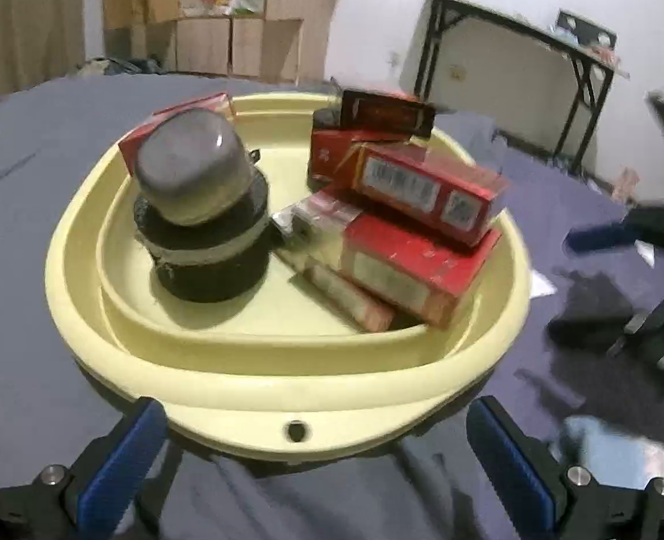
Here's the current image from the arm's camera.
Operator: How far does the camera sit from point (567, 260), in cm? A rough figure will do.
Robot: 24 centimetres
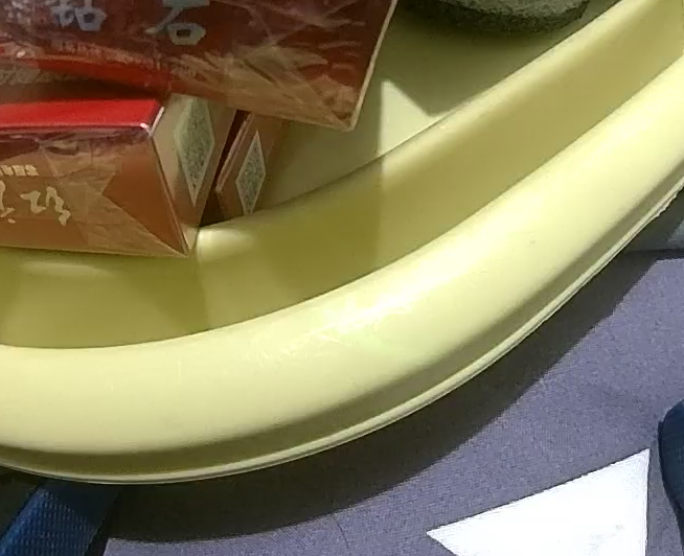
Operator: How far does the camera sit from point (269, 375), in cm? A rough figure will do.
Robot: 7 centimetres
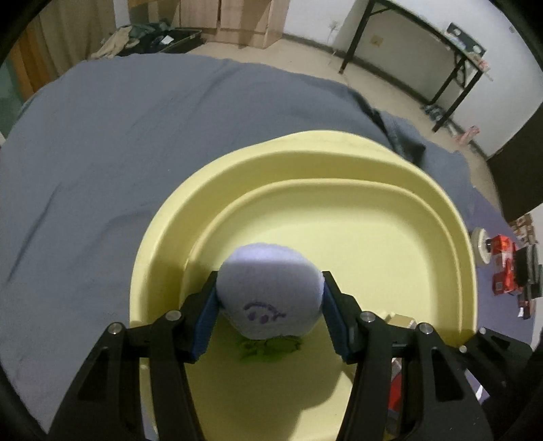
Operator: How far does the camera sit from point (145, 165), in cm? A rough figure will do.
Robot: 13 centimetres
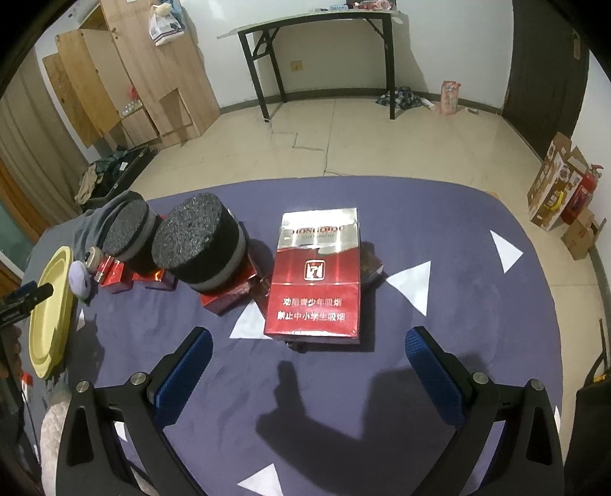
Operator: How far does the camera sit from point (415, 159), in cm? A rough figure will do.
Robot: 101 centimetres
